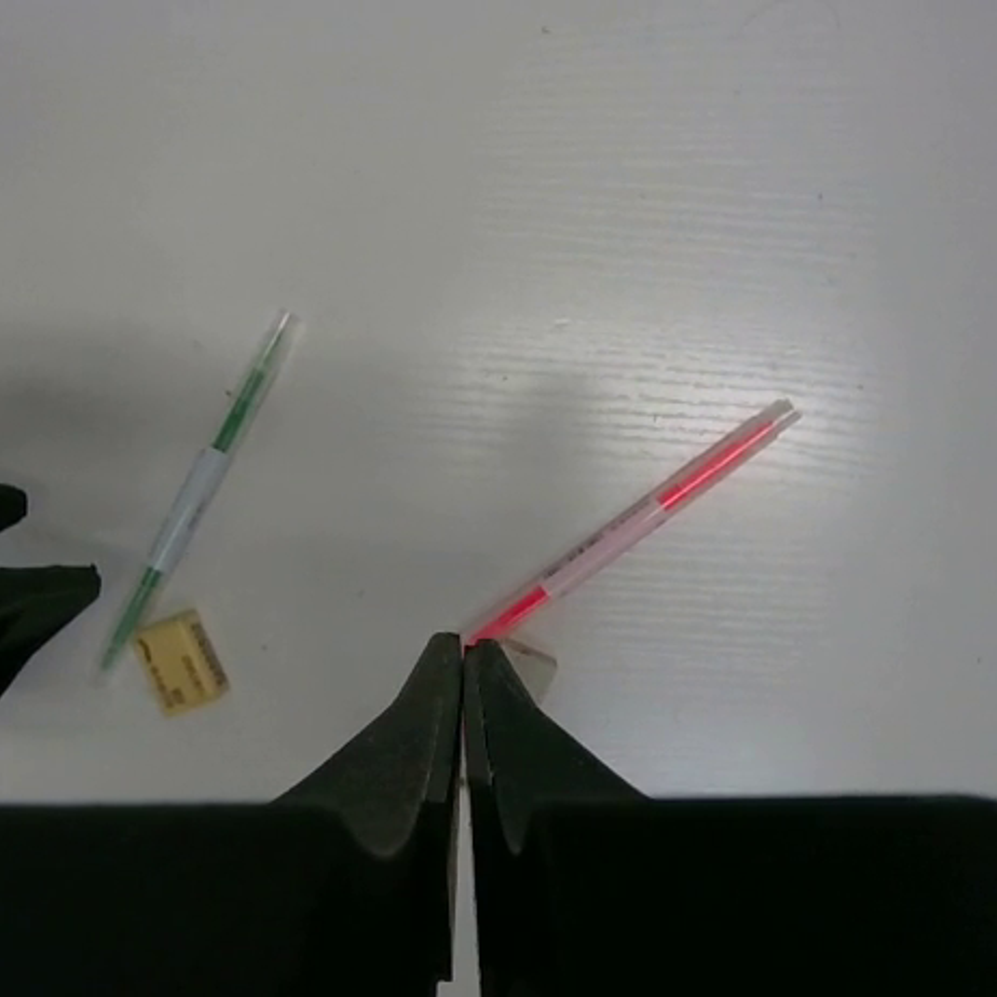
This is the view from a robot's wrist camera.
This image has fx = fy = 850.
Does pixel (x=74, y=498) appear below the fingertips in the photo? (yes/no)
no

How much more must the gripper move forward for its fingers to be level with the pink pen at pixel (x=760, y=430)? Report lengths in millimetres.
123 millimetres

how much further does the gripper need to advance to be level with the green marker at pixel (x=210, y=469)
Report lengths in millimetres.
128 millimetres

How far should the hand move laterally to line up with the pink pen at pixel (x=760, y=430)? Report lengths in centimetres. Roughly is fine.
right by 10 centimetres

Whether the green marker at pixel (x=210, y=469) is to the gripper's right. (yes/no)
no

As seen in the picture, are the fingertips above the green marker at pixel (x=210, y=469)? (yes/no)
no

